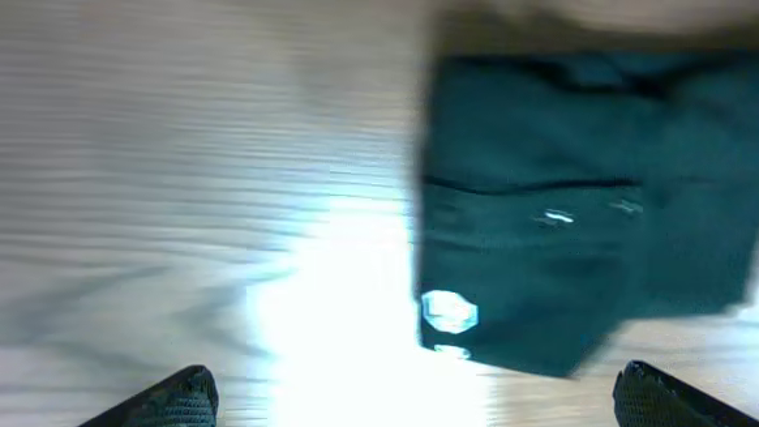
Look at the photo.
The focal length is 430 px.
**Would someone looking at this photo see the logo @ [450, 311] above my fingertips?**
Yes.

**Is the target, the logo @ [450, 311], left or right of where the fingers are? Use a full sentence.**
In this image, the logo @ [450, 311] sits on the gripper's right.

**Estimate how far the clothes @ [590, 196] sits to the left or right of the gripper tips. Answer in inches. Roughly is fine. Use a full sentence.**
Measured left/right from the fingertips, the clothes @ [590, 196] sits 3 in right.

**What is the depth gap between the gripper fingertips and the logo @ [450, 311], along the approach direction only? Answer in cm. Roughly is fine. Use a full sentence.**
The forward distance from the fingertips along the approach axis to the logo @ [450, 311] is 11 cm.

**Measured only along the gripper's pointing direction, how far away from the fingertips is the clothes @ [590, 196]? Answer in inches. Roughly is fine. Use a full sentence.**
The forward offset of the clothes @ [590, 196] from the gripper's fingertips along the gripper's pointing direction is 5 in.

